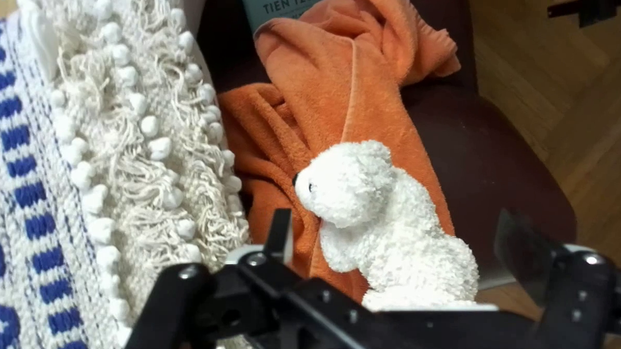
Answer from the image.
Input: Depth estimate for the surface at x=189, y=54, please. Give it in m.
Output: about 0.288 m
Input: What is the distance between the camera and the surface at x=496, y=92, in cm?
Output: about 113.7 cm
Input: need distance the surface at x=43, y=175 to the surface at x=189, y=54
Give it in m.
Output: about 0.129 m
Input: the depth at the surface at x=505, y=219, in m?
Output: about 0.152 m
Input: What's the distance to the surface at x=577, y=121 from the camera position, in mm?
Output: about 1157 mm
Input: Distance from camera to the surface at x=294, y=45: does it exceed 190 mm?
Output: yes
